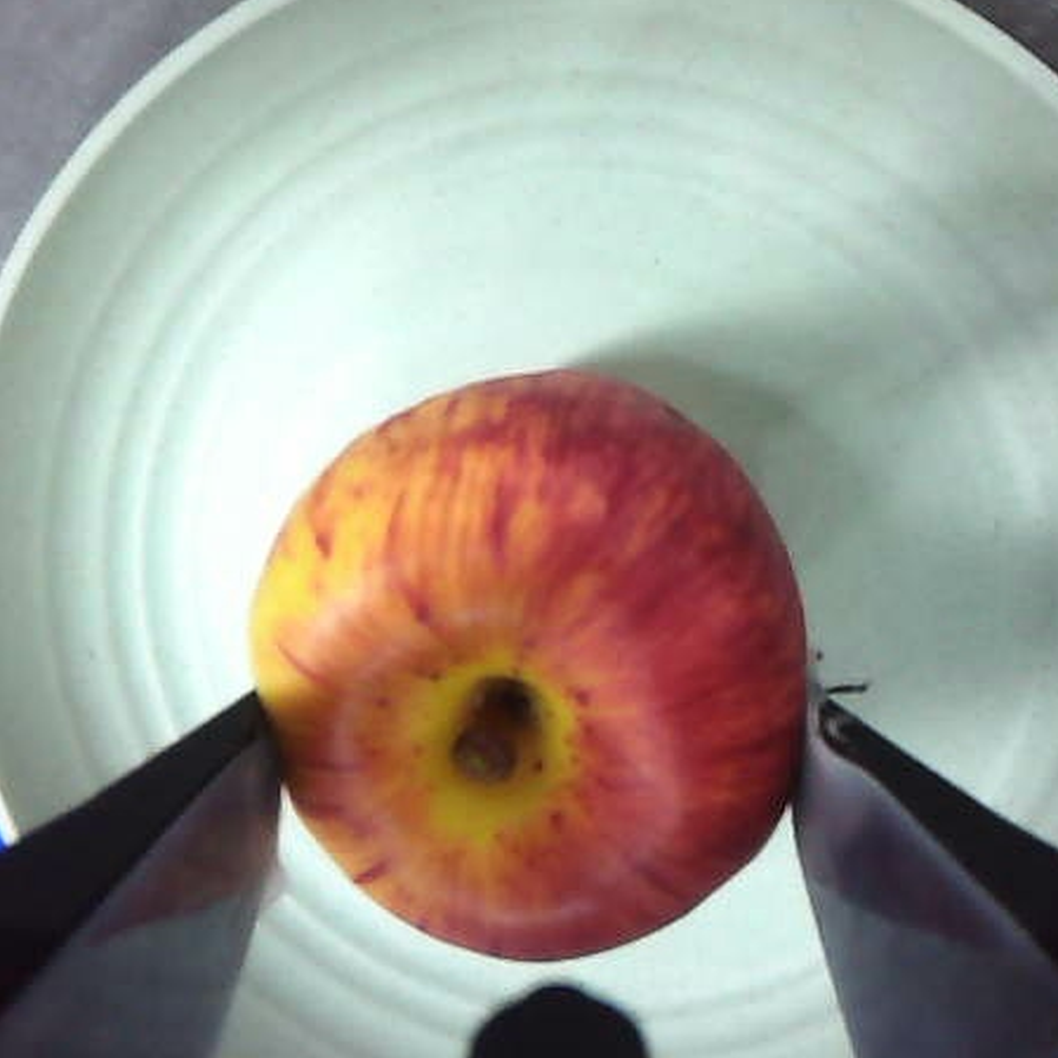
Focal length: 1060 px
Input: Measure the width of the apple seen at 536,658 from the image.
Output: 2.3 in
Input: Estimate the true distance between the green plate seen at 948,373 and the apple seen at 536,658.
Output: 3.6 in
